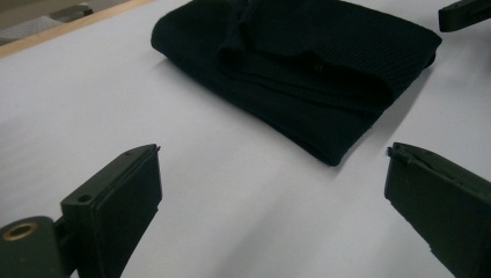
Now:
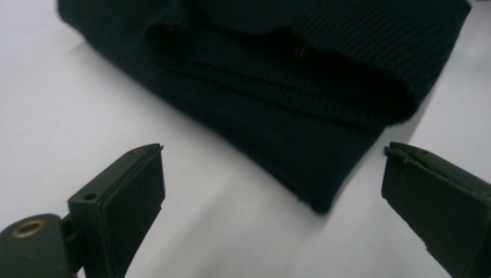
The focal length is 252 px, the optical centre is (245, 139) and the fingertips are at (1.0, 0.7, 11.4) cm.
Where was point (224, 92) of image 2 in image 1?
[267, 91]
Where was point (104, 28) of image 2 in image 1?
[185, 50]
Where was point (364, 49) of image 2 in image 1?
[361, 63]
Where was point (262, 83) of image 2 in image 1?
[293, 86]
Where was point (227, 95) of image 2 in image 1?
[269, 94]
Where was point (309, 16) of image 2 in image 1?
[326, 44]
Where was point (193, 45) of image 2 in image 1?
[246, 62]
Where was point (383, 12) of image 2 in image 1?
[375, 41]
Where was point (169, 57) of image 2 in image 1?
[231, 69]
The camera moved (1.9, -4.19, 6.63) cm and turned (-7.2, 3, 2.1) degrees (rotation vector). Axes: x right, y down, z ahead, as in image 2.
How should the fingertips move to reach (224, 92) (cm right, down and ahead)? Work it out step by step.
In image 1: (267, 91)
Lens distortion: small
Without the rotation = (267, 91) rotated by (7.2, -3, -2.1) degrees = (252, 57)
Shift in y = 57 - 92 = -35 px
Pixels from centre = 57 - 139 = -82 px
Depth = (focal length * move down - pixels from centre * move ahead) / shift = (252 * (-4.19) - (-82) * 6.63) / (-35) = (-1055.88 - (-543.66)) / (-35) = -512.22 / (-35) = 14.6 cm
Right of the camera = (x - centre x) * depth / focal length = (224 - 245) * 14.6 / 252 = -1.2 cm
Down from the camera = (y - centre y) * depth / focal length = (92 - 139) * 14.6 / 252 = -2.7 cm
Offset = (right, down, depth) - fingertips = (-1.2, -2.7, 14.6) - (1.0, 0.7, 11.4) = (-2.2, -3.4, 3.2) cm
Between the fingers? no
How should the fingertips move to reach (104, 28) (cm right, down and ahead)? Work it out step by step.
In image 1: (185, 50)
Lens distortion: small
Without the rotation = (185, 50) rotated by (7.2, -3, -2.1) degrees = (163, 14)
Shift in x = 163 - 104 = 59 px
Pixels from centre = 163 - 245 = -82 px
Depth = (focal length * move right - pixels from centre * move ahead) / shift = (252 * 1.9 - (-82) * 6.63) / 59 = (478.8 - (-543.66)) / 59 = 1022.46 / 59 = 17.3 cm
Right of the camera = (x - centre x) * depth / focal length = (104 - 245) * 17.3 / 252 = -9.7 cm
Down from the camera = (y - centre y) * depth / focal length = (28 - 139) * 17.3 / 252 = -7.6 cm
Offset = (right, down, depth) - fingertips = (-9.7, -7.6, 17.3) - (1.0, 0.7, 11.4) = (-10.7, -8.3, 5.9) cm
Between the fingers? no
